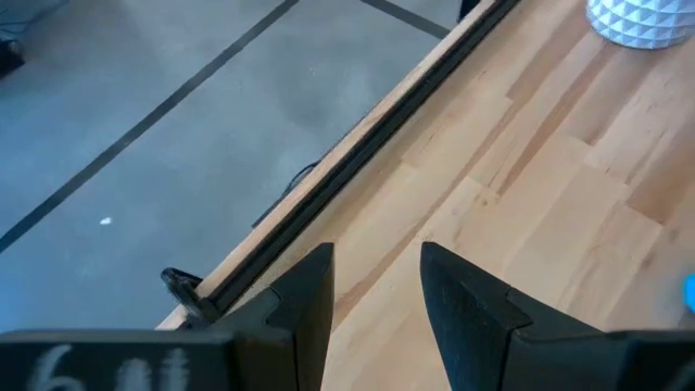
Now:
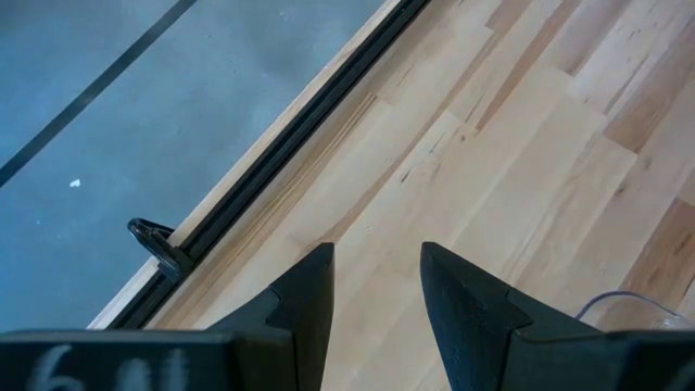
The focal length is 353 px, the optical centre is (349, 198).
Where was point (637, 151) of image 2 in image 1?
[663, 222]
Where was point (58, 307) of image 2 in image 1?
hidden
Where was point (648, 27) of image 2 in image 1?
[665, 102]
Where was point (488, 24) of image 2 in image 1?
[508, 95]
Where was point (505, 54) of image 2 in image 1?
[525, 124]
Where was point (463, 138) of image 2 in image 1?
[484, 203]
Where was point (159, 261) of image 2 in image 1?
[186, 311]
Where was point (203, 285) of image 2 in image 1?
hidden
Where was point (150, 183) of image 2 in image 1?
[175, 224]
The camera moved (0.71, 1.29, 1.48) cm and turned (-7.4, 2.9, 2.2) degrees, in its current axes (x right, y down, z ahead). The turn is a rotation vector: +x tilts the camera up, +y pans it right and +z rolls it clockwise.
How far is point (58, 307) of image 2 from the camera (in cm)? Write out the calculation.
Match in image 1: hidden, so can't triangulate
Depth ≈ 129.4 cm
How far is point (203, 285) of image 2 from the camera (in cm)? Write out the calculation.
Match in image 1: hidden, so can't triangulate
Depth ≈ 34.7 cm
